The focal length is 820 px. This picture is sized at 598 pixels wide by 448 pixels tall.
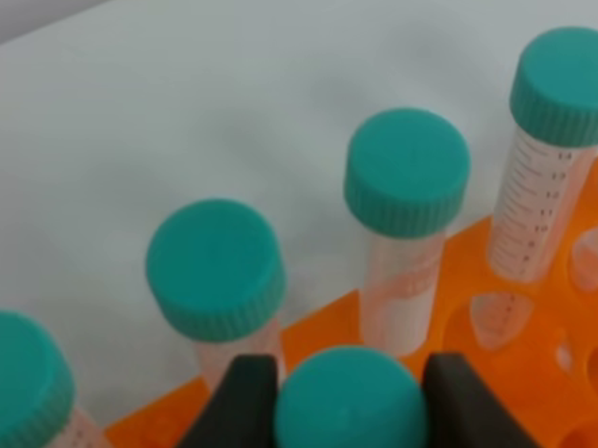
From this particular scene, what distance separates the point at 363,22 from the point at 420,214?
0.190m

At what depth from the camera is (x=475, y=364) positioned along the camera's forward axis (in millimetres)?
213

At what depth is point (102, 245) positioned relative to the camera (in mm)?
254

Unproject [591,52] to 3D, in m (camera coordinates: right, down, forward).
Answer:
(0.050, -0.029, 0.138)

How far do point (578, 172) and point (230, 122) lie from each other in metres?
0.150

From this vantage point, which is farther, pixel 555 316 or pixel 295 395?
pixel 555 316

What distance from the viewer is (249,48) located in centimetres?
29.6

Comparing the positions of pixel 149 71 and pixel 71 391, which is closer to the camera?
pixel 71 391

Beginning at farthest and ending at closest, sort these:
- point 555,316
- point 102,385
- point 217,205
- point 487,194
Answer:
point 487,194 > point 102,385 > point 555,316 > point 217,205

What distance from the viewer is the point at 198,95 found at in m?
0.284

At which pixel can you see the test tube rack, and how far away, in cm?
(524, 390), 20.6 cm

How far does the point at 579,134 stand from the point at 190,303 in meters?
0.071

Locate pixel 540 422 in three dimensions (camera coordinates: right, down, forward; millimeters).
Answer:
(52, 43, 176)

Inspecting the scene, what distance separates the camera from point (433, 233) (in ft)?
0.428

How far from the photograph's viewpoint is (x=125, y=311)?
24.2cm

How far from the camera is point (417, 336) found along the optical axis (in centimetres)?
17.1

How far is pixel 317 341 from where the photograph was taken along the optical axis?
0.179m

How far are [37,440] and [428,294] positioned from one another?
0.076 m
